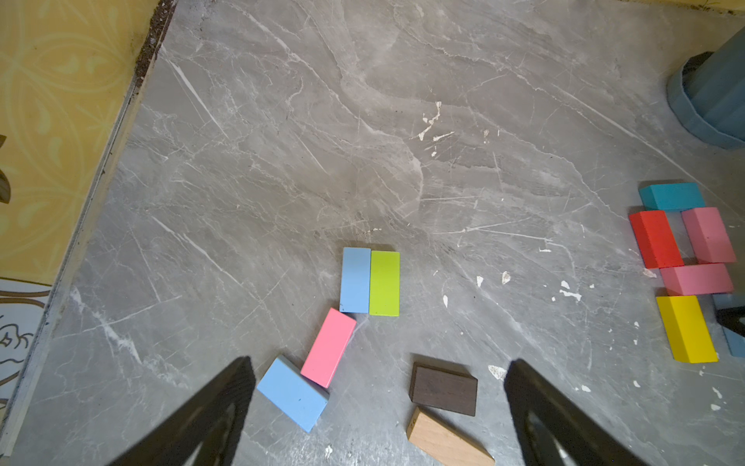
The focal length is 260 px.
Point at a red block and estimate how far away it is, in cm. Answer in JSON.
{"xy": [655, 238], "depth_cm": 29.2}
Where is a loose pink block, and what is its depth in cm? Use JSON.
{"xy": [328, 346], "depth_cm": 24.5}
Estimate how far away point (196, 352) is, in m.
0.252
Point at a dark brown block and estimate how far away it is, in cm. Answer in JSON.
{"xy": [443, 389], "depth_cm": 24.1}
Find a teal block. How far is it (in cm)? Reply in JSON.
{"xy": [671, 196], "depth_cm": 30.6}
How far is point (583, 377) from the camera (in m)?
0.263
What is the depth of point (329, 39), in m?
0.359
